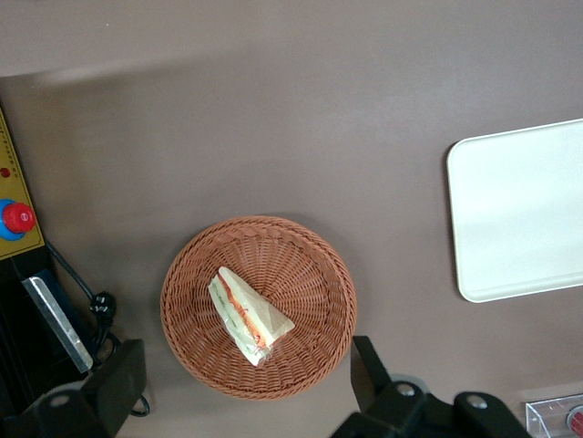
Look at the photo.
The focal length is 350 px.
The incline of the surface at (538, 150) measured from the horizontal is 0 degrees.
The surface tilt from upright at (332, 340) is 34 degrees.
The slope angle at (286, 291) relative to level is 4 degrees.
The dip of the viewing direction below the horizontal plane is 80 degrees.
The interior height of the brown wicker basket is 4.2 centimetres.
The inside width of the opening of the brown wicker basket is 27.5 centimetres.
